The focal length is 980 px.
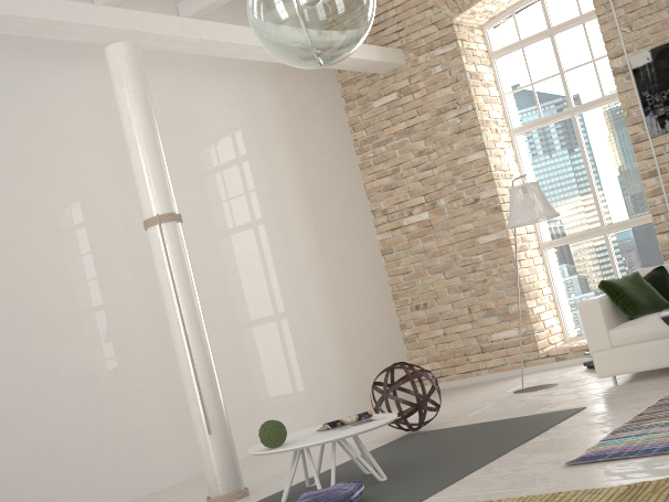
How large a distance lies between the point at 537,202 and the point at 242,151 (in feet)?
9.92

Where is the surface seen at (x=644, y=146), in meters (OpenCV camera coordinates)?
(2.87, -0.97, 9.32)

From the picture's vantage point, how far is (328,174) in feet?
34.9

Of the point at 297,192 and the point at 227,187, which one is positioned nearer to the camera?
the point at 227,187

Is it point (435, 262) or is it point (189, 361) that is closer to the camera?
point (189, 361)

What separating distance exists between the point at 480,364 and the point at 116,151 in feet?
14.9

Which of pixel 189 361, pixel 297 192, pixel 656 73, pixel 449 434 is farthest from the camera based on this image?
pixel 297 192

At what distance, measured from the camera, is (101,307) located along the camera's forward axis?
25.3 ft

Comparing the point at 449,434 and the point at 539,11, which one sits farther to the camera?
the point at 539,11

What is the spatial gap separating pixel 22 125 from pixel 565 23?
572cm

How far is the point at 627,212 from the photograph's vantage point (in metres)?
10.2

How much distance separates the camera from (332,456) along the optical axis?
18.4ft

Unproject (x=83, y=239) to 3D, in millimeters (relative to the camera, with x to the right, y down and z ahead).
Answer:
(-2001, -88, 7745)

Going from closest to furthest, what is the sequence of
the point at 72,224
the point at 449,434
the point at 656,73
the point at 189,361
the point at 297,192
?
the point at 189,361
the point at 449,434
the point at 72,224
the point at 656,73
the point at 297,192

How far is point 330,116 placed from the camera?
10954 mm

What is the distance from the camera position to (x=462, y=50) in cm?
1036

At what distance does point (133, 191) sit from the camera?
8.30m

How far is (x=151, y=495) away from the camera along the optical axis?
750cm

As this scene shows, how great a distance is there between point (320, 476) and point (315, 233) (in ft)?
13.6

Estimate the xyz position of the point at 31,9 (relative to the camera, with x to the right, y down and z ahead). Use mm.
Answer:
(-2090, -1667, 6710)

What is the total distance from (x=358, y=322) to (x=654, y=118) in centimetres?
354

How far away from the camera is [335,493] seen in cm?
493

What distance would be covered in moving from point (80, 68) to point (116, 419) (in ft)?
9.62
